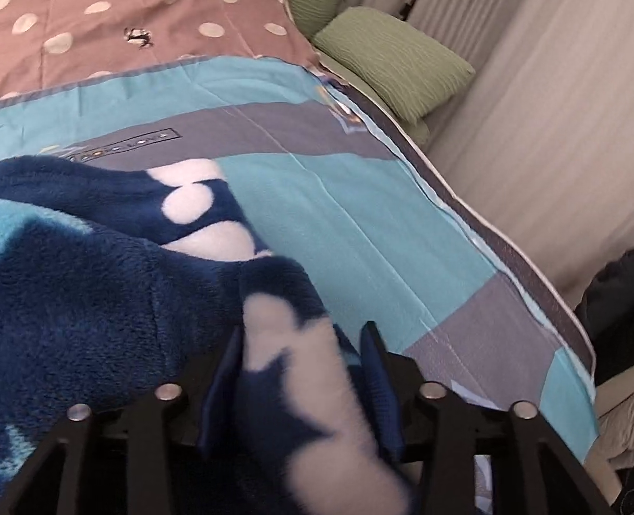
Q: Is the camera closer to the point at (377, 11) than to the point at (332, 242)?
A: no
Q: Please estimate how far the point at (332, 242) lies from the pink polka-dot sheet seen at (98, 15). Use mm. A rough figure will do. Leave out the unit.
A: 780
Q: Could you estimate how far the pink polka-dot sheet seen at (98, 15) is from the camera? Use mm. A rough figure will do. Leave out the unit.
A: 455
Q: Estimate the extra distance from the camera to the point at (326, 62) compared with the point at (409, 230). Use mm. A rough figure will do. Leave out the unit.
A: 541
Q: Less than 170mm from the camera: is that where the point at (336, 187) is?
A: no
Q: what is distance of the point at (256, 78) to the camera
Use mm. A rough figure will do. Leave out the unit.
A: 536
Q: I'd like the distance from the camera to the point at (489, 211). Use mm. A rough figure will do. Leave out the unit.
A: 1017
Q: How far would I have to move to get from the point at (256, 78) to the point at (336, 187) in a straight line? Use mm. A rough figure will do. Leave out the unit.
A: 345
